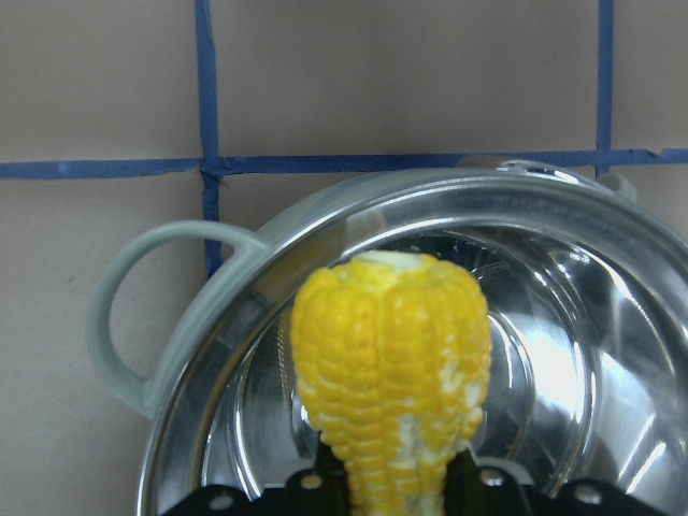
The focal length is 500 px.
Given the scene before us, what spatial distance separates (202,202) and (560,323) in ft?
0.641

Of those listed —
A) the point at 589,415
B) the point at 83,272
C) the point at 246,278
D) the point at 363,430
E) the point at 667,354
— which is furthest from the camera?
the point at 83,272

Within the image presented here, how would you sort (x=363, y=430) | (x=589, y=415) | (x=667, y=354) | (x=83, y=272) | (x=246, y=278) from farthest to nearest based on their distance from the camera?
(x=83, y=272)
(x=589, y=415)
(x=667, y=354)
(x=246, y=278)
(x=363, y=430)

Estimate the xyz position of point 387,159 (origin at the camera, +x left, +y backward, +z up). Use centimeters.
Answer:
(-2.2, -28.3, 5.5)

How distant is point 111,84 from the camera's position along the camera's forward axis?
25.9 cm

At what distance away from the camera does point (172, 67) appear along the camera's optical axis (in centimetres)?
26.2

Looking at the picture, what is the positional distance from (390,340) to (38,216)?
0.231m

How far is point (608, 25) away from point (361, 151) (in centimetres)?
16.5

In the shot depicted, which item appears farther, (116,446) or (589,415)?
(116,446)

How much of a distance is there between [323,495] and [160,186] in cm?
20.3

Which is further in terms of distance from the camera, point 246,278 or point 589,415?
point 589,415

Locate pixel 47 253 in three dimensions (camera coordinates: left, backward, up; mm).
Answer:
(162, -268, 2)

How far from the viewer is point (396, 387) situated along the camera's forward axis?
4.78 inches

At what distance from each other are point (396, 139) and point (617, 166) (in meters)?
0.138

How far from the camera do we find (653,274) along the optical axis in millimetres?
186

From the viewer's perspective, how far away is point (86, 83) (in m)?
0.257

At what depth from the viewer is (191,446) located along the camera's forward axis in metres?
0.163

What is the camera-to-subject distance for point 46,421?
27.8cm

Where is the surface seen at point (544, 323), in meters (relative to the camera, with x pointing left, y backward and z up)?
(-0.096, -0.244, -0.032)

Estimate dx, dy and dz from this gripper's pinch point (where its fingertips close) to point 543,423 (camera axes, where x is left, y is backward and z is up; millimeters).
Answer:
(-88, -95, -27)

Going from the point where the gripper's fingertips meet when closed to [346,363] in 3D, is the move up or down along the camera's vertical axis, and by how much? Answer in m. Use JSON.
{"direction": "up", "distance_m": 0.032}

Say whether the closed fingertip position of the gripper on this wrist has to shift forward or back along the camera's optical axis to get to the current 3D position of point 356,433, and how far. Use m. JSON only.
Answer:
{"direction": "back", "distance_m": 0.035}

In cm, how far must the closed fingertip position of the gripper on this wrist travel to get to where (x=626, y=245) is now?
11.0

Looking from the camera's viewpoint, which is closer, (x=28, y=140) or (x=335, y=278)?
(x=335, y=278)

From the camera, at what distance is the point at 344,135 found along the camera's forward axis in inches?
10.94

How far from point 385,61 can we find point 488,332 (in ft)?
0.639

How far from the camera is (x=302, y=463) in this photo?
0.129m
